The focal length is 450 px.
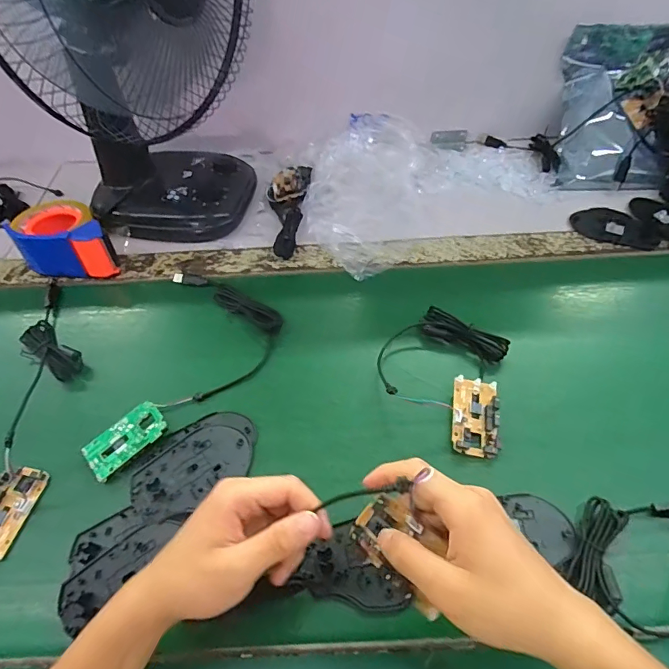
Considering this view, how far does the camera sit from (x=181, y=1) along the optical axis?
0.447 m

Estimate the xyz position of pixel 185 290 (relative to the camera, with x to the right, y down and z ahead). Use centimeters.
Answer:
(-19.3, -5.7, 58.5)

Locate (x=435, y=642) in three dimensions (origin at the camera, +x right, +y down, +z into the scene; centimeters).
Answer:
(7.7, 23.6, 34.5)

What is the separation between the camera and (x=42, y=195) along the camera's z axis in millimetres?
739

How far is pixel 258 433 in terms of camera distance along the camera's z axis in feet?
1.517

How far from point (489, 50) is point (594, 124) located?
0.348 meters

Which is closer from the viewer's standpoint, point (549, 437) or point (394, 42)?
point (549, 437)

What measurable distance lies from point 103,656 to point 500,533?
0.259 meters

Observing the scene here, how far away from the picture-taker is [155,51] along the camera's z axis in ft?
1.758

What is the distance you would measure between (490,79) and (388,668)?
3.319 feet

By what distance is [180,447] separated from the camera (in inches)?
17.13

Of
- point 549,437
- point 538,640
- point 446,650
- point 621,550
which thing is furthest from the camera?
point 549,437

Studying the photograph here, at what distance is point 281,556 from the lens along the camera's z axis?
29.1 cm

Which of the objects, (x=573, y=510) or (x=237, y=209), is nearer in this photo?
(x=573, y=510)

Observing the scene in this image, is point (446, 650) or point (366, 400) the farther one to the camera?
point (366, 400)

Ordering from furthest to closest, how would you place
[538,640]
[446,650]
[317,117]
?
1. [317,117]
2. [446,650]
3. [538,640]

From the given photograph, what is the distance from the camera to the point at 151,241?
63.9 centimetres

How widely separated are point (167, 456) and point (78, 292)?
292 mm

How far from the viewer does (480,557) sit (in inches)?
10.72

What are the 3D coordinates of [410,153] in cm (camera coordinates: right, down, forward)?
(12.3, -29.2, 72.7)

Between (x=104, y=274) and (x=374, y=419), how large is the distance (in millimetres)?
407

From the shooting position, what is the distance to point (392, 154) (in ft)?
2.277

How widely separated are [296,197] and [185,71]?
0.207 m
